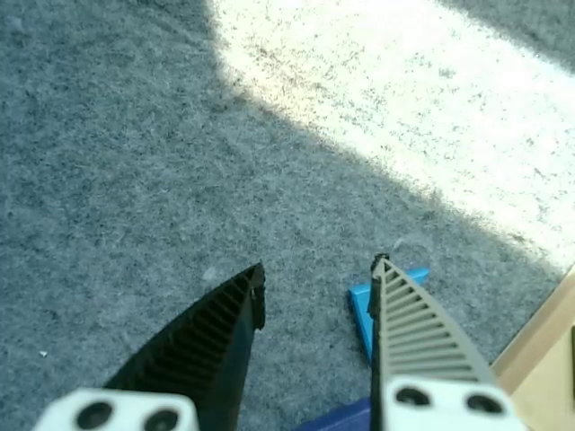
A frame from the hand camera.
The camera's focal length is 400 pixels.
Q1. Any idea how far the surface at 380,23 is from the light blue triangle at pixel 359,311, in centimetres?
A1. Approximately 12.2 cm.

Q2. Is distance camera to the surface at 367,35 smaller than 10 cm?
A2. No.

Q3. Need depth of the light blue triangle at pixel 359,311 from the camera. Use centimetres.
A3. Approximately 16.7 cm.

